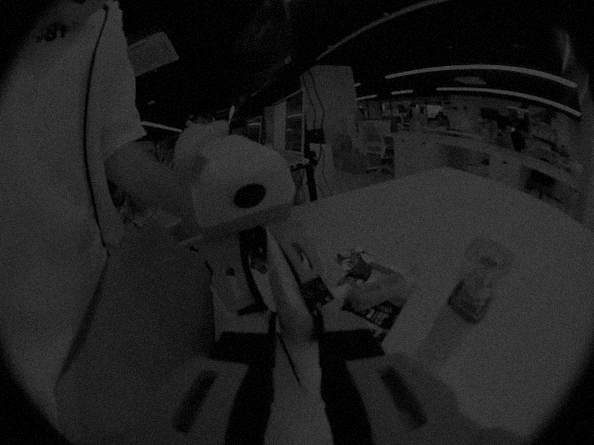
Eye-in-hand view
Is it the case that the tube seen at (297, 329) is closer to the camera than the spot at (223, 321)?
yep
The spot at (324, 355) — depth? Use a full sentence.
The spot at (324, 355) lies at roughly 6.9 centimeters from the camera.
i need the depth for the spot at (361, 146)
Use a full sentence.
The image puts the spot at (361, 146) at a depth of 338.1 centimeters.
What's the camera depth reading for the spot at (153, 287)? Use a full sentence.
In camera coordinates, the spot at (153, 287) has a depth of 21.6 centimeters.
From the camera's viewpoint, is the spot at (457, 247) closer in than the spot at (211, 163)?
nope
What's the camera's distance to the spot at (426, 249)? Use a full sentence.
The camera is separated from the spot at (426, 249) by 34.8 centimeters.
